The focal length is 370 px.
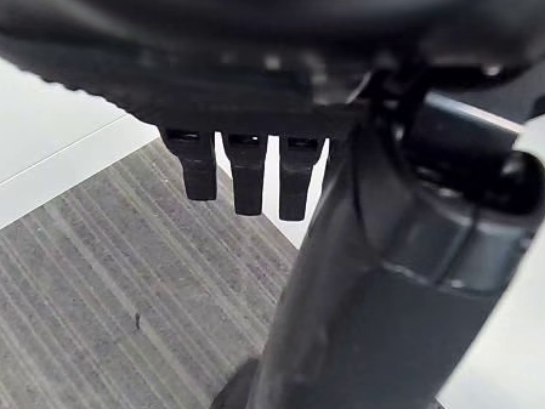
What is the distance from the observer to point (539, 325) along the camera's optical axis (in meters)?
0.274

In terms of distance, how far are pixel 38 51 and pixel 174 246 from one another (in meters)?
0.621

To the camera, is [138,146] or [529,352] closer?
[529,352]

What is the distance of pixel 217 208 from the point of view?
691mm

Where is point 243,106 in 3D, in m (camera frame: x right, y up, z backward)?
(-0.005, 0.017, -0.066)

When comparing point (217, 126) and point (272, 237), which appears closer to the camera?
point (217, 126)

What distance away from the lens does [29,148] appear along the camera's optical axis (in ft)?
1.941

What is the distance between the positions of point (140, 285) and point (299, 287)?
616 millimetres

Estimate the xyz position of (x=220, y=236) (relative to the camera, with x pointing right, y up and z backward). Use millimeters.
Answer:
(-93, -57, -670)

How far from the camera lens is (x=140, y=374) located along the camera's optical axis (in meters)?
0.577

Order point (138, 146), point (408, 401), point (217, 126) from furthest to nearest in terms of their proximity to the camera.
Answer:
point (138, 146), point (217, 126), point (408, 401)

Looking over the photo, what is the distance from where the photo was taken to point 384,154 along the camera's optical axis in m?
0.052

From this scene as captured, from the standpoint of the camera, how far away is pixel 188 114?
77 mm

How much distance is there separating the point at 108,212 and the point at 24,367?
26.1cm

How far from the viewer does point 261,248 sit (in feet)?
2.179

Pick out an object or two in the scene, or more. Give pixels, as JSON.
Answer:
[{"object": "grey floor", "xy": [33, 321]}]

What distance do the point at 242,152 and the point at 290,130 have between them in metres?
0.042

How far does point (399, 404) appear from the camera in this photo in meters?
0.062
